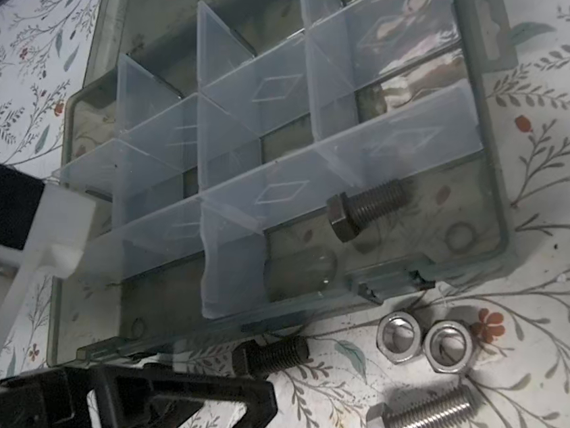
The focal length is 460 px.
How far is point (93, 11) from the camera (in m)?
0.462
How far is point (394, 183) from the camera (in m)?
0.245
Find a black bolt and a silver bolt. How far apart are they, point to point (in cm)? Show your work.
Black bolt: at (256, 360), depth ≈ 25.6 cm
Silver bolt: at (427, 418), depth ≈ 20.9 cm
Difference across the image ≈ 9.0 cm
Depth difference = 25.6 - 20.9 = 4.7 cm
Total distance = √(difference across the image² + depth difference²) = √(9.0² + 4.7²) = 10.2 cm
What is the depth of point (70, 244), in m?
0.185
